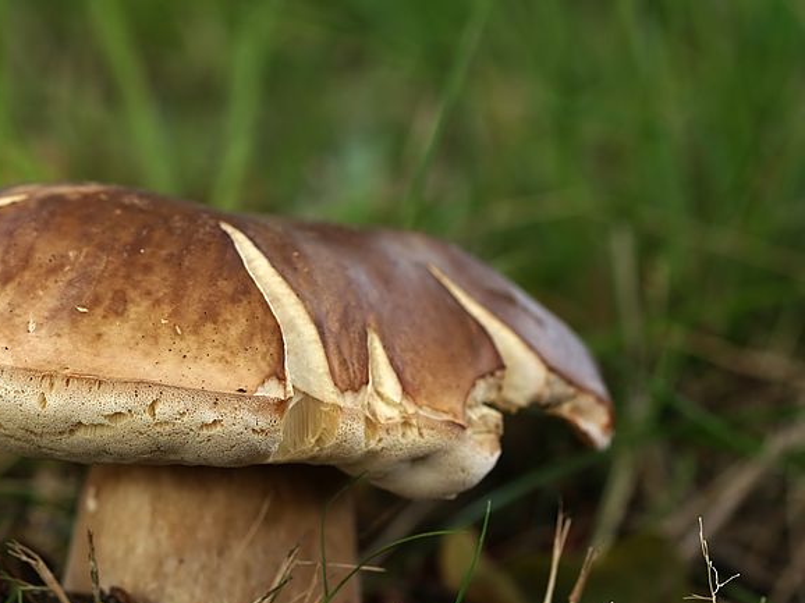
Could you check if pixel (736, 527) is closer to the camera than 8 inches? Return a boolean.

False

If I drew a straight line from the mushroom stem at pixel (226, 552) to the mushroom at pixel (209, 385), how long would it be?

Straight-line distance, the mushroom stem at pixel (226, 552) to the mushroom at pixel (209, 385): 2.3 inches.

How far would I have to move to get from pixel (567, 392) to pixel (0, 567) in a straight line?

The actual distance between pixel (567, 392) and pixel (0, 567) is close to 4.6 inches.

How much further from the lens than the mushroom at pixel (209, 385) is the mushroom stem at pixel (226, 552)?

The range offset of the mushroom stem at pixel (226, 552) beyond the mushroom at pixel (209, 385) is 2.0 inches.

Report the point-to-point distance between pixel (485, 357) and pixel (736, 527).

The straight-line distance between pixel (485, 357) and pixel (736, 527) is 5.5 inches.

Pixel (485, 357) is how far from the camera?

Pixel (485, 357) appears at a camera distance of 12.0 inches.

